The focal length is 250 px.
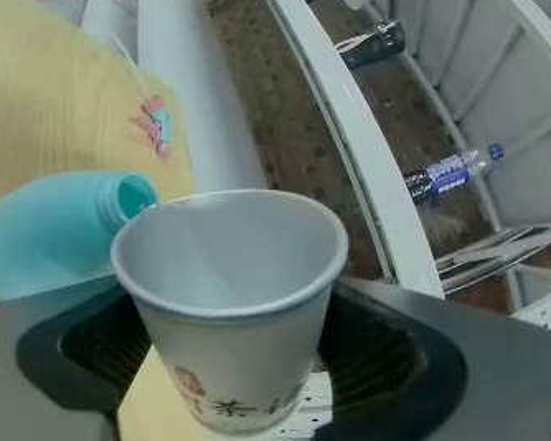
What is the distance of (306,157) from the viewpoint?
1064 mm

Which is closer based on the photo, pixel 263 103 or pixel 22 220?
pixel 22 220

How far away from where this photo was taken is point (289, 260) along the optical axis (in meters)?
0.10

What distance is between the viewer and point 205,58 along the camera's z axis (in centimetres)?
89.6

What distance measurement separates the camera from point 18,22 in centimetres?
12.2

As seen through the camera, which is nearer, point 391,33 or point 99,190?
point 99,190

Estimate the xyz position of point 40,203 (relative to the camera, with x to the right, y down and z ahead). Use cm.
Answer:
(-10.6, -0.1, 8.6)

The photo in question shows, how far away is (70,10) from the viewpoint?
2.666 ft

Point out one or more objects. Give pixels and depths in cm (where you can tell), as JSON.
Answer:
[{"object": "container", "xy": [55, 232], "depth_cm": 8.4}, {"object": "cup", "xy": [231, 299]}]

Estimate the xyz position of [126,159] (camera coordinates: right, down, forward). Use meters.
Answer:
(-0.179, -0.067, 0.260)

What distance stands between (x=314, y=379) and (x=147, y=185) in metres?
0.40

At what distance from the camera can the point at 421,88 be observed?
2.894 feet

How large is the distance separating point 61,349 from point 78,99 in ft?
0.91

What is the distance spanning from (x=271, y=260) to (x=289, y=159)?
1024 mm

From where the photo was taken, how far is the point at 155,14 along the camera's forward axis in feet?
1.99

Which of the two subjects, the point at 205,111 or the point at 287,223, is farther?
the point at 205,111

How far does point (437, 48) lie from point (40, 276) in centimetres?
107.6

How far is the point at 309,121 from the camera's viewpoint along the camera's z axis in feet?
3.47
